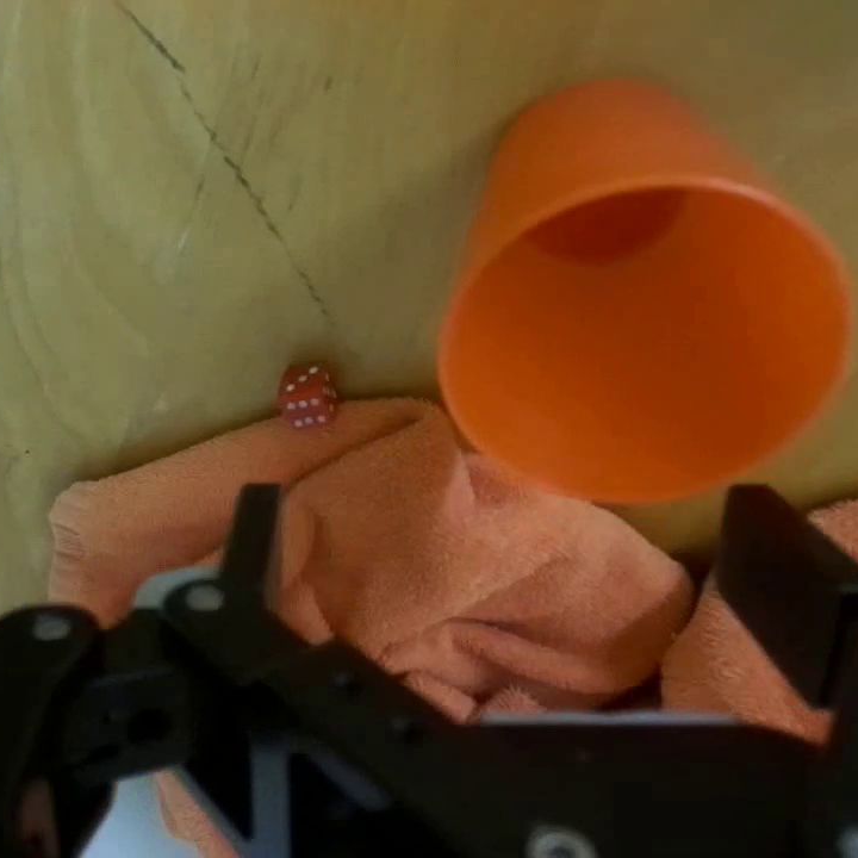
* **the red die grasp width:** 2.0 centimeters
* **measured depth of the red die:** 27.8 centimeters
